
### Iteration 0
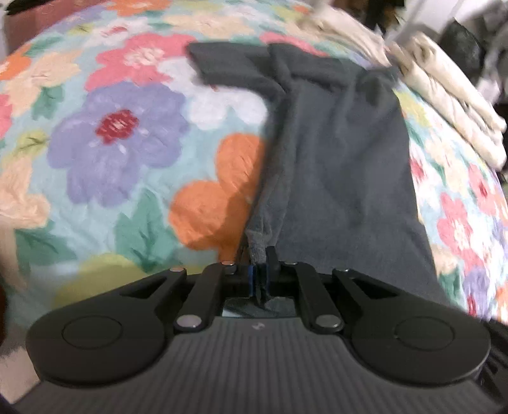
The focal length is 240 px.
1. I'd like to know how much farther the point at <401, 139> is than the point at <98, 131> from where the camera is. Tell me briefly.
About 9.7 centimetres.
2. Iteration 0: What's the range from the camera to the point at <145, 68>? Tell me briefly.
25.6 centimetres, roughly.

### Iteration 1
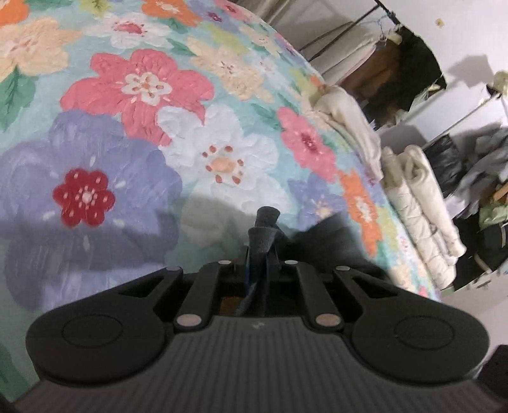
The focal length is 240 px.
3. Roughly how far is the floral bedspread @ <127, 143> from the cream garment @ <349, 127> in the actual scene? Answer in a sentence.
That's roughly 52.9 centimetres.
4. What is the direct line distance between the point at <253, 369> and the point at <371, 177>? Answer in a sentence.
I get 61.8 centimetres.
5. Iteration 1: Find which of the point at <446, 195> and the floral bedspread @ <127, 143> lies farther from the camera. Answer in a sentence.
That would be the point at <446, 195>.

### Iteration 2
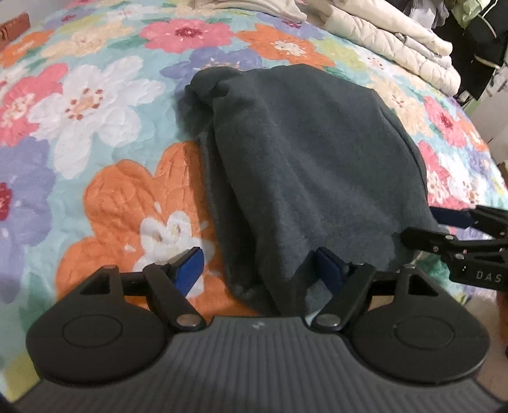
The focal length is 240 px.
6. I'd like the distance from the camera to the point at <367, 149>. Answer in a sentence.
That's 19.6 centimetres.
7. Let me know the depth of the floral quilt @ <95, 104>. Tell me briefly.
Roughly 19.0 centimetres from the viewpoint.
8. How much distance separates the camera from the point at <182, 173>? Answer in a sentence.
The point at <182, 173> sits about 17.6 centimetres away.
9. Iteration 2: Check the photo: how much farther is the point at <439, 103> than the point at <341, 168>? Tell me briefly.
Roughly 25.6 centimetres.
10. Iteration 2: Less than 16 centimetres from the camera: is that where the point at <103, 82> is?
no
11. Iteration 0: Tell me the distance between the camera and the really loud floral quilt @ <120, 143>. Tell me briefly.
Close to 19.9 centimetres.
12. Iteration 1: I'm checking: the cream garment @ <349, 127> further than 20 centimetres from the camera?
yes
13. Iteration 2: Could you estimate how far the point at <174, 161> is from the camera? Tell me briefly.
About 18.0 centimetres from the camera.
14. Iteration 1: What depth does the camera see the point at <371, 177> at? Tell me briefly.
Around 57.5 centimetres.
